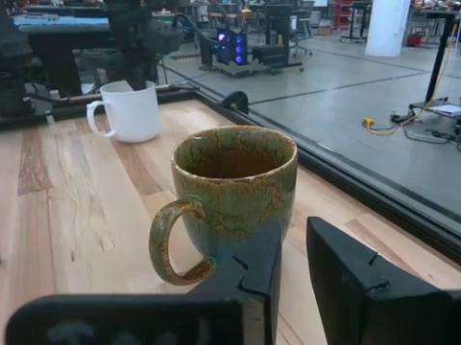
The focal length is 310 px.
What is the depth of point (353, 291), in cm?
6.5
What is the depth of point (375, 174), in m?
2.325
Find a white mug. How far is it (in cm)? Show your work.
Position in the image: (131, 105)
Edges: (123, 80), (123, 141)
Size in pixels = 141 - 80 = 61 px
Physical size ~ 10.4 cm
Distance from the camera = focal length * physical size / size in pixels = 310 * 10.4 / 61 = 52.9 cm
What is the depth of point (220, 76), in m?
5.040
